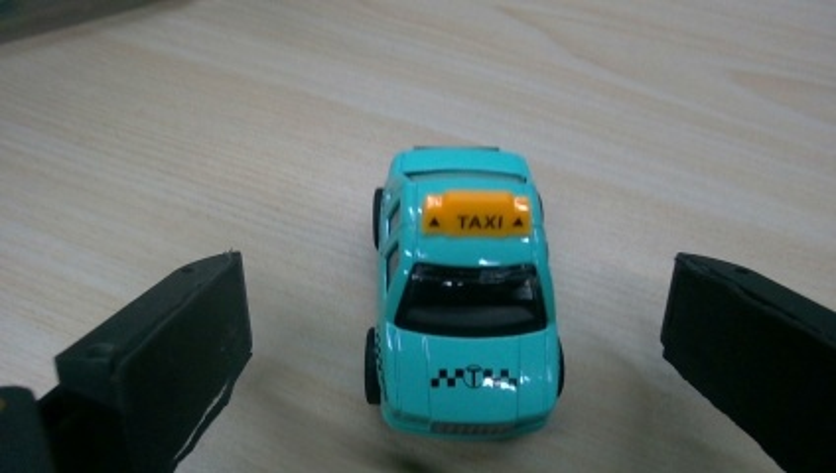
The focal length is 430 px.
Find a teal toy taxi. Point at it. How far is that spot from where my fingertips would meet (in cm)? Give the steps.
Where the fingertips would meet: at (451, 261), depth: about 11.2 cm
Teal toy taxi: at (462, 341), depth: about 8.0 cm
Forward = object depth - fingertip depth = 8.0 - 11.2 = -3.2 cm
Right of the fingertips: about 0.0 cm
Down from the fingertips: about 1.3 cm
Total distance = sqrt(forward^2 + right^2 + down^2) = sqrt((-3.2)^2 + 0.0^2 + 1.3^2) = 3.5 cm
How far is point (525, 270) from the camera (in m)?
0.080
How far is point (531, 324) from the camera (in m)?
0.082
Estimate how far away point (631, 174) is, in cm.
13.1
